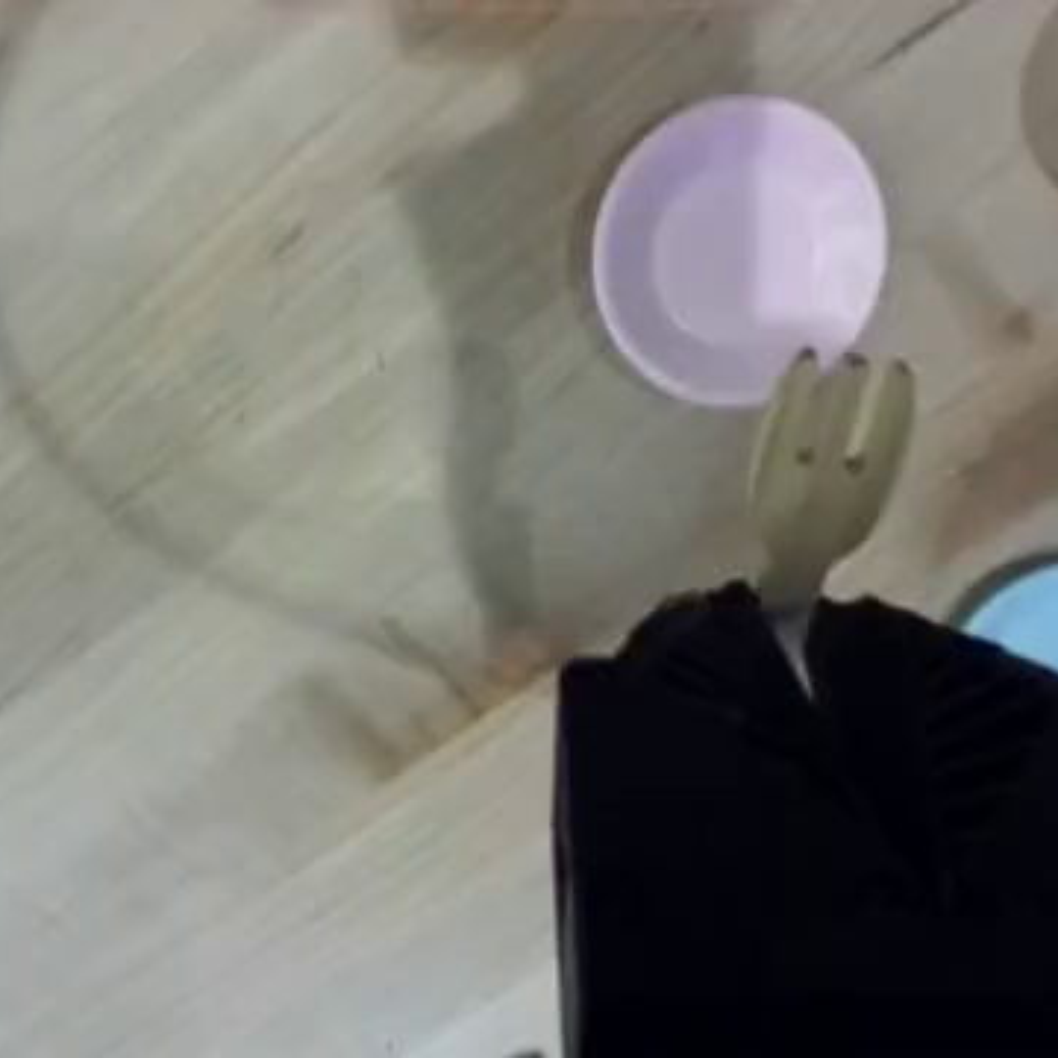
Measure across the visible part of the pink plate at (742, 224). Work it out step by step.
Actual size ≈ 7.9 cm
Edge pixels: (608, 324), (871, 169)
Size in the image = √((871 − 608)² + (324 − 169)²) = 305 px
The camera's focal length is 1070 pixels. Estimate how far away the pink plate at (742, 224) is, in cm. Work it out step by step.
Distance from the camera = focal length × actual size / size in the image = 1070 × 7.9 / 305 = 27.7 cm
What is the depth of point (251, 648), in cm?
32.2
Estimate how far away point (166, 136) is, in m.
0.274
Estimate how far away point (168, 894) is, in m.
0.349
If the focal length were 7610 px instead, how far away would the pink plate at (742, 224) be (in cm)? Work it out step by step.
Distance from the camera = focal length × actual size / size in the image = 7610 × 7.9 / 305 = 197.1 cm
